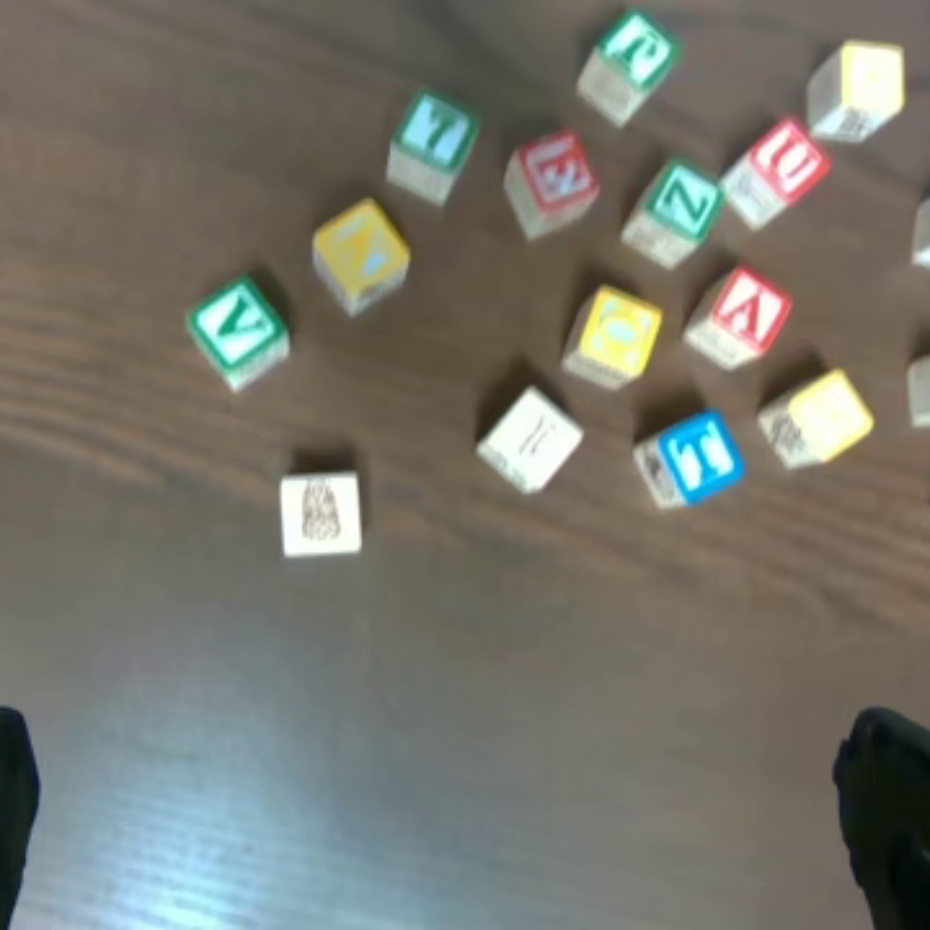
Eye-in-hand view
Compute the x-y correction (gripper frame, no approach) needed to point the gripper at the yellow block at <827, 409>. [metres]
right by 0.173 metres, down by 0.066 metres
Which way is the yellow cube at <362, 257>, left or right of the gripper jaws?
left
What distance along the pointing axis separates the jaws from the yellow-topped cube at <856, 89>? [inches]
13.8 inches
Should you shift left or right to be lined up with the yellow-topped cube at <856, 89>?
right
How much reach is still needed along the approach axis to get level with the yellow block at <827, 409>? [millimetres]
267 millimetres
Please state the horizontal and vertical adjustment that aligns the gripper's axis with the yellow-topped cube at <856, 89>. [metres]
right by 0.196 metres, up by 0.059 metres
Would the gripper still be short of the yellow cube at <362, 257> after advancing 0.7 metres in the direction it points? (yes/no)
no
